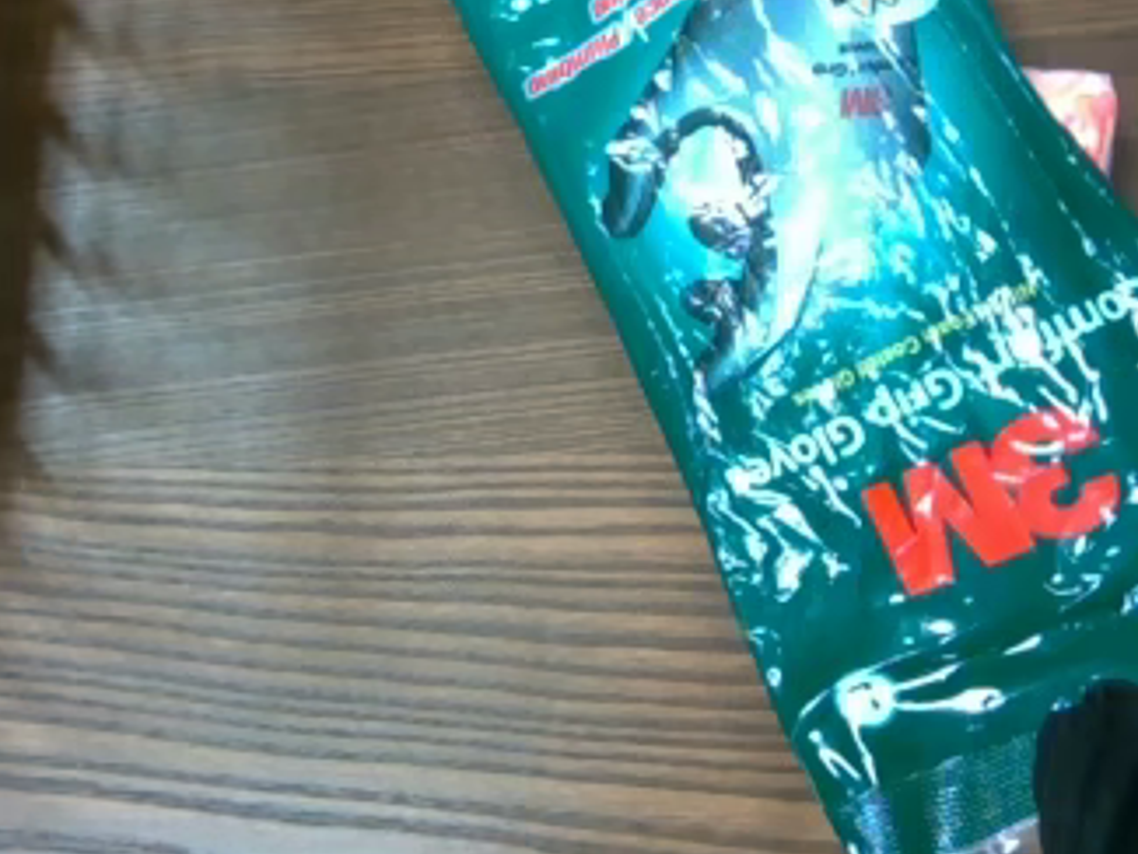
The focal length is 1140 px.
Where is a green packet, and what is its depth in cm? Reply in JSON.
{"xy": [1020, 509], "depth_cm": 27.2}
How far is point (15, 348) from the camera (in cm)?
36.0
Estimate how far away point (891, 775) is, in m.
0.28
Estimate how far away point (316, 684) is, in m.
0.33
